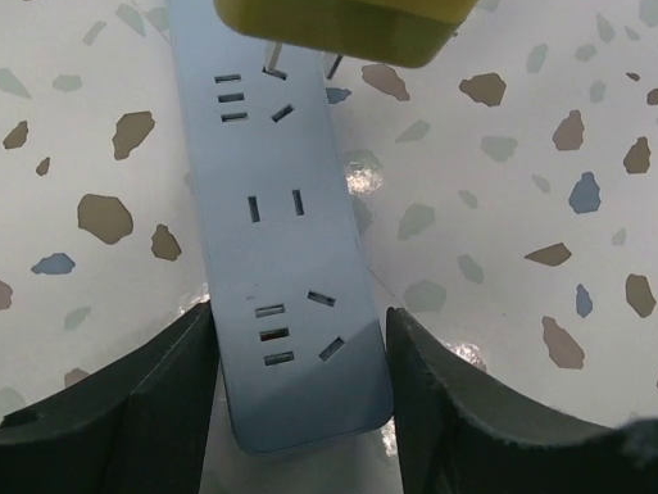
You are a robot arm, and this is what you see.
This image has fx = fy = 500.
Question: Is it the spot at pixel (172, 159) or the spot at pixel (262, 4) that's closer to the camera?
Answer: the spot at pixel (262, 4)

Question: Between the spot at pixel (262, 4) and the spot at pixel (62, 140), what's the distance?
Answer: 11.9 centimetres

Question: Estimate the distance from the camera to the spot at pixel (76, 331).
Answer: 15.0 centimetres

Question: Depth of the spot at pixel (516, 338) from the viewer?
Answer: 17.3 centimetres

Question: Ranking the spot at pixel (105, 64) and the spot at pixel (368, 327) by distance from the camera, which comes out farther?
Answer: the spot at pixel (105, 64)

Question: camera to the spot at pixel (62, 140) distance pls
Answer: 16.3 centimetres

